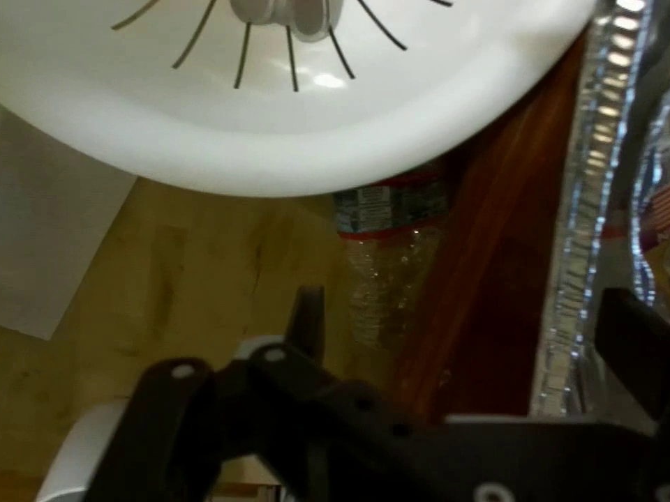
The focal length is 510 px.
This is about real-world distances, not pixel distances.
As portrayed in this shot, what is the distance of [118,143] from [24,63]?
0.122ft

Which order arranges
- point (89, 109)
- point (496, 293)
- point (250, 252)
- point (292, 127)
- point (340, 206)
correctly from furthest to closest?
point (250, 252) > point (340, 206) > point (496, 293) > point (292, 127) > point (89, 109)

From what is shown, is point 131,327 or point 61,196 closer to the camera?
point 61,196

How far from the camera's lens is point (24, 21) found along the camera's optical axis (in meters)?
0.182

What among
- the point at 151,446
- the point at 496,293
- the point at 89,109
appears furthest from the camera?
the point at 496,293

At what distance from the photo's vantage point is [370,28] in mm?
279

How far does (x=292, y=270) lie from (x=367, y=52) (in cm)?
18.4

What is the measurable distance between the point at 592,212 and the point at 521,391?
151mm

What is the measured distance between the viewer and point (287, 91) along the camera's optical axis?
0.250 m

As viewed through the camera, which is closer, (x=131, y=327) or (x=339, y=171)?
(x=339, y=171)

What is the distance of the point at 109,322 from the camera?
402mm

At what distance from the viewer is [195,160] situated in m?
0.193

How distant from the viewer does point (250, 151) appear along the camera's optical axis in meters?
0.196

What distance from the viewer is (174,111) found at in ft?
0.660

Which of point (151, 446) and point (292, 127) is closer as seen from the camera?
point (151, 446)

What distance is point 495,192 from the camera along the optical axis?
0.227 m

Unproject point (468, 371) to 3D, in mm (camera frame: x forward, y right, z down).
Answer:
(261, 69, 62)

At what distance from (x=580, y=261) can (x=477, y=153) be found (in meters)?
0.097

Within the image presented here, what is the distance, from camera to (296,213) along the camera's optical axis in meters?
0.378

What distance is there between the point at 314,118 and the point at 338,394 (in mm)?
152

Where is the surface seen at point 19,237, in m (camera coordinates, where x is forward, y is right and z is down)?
(0.359, -0.213, -0.009)

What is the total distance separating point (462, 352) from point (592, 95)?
0.149 meters

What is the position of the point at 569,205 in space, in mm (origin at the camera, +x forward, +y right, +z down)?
(152, 71, -14)
